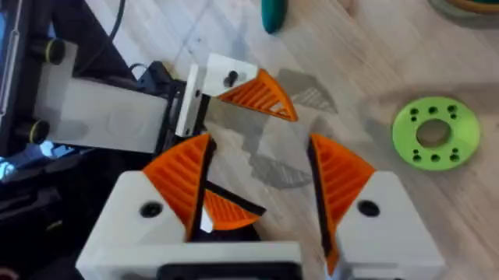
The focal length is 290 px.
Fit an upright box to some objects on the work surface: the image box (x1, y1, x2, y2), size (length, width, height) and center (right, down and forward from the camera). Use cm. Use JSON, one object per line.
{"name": "green plastic ring", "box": [392, 97, 480, 170], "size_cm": [8.7, 8.6, 2.0], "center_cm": [22.3, -0.8, 34.4]}

